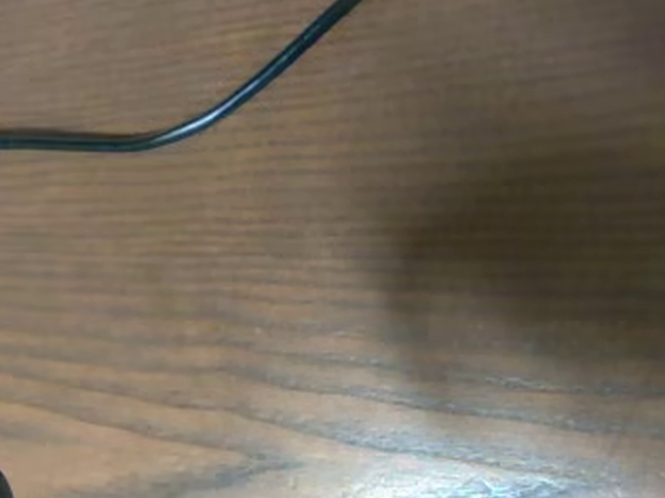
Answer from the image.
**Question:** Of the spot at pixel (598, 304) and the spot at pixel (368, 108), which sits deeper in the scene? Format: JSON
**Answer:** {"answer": "spot at pixel (368, 108)"}

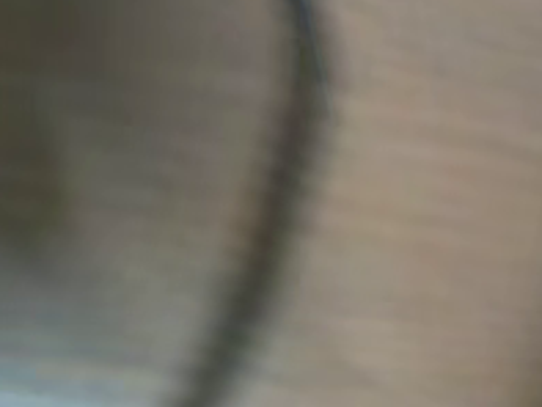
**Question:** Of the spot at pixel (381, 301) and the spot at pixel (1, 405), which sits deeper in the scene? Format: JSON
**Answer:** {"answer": "spot at pixel (381, 301)"}

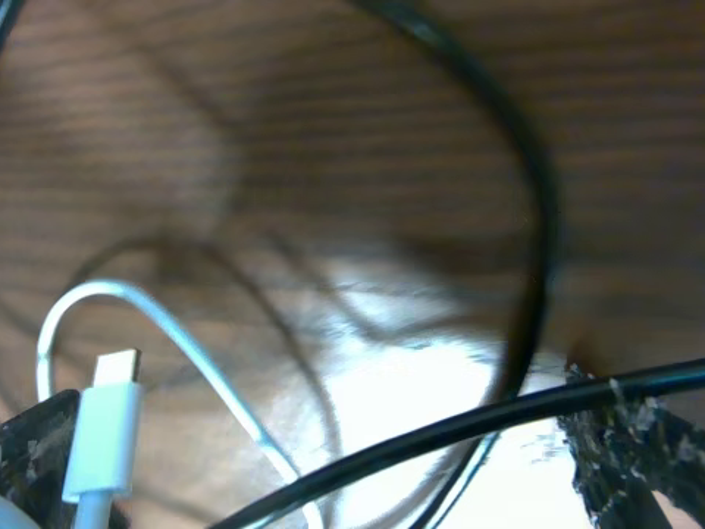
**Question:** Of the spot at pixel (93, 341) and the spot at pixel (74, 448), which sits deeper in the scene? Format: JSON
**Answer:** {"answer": "spot at pixel (93, 341)"}

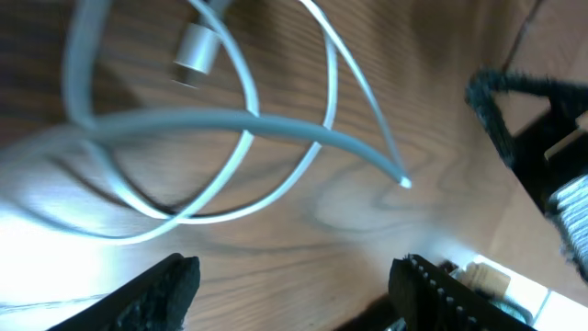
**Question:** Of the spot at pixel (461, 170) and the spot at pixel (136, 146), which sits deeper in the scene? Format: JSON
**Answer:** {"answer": "spot at pixel (461, 170)"}

